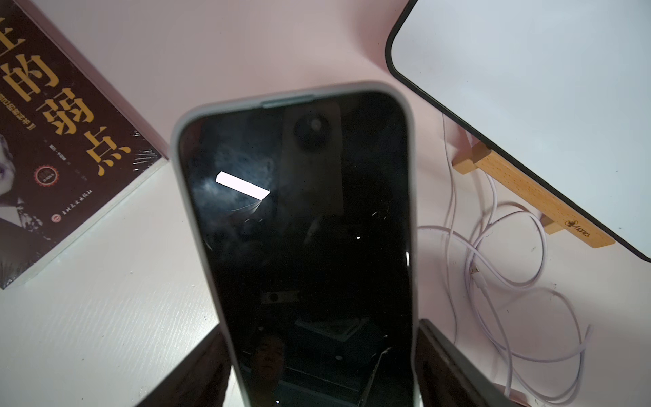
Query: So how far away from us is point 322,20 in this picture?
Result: 25.6 cm.
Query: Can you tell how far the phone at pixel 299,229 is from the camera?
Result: 7.3 cm.
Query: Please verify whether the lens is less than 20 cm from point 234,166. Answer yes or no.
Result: Yes.
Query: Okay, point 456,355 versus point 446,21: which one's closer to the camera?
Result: Point 456,355.
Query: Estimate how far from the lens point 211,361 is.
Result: 7.6 cm.
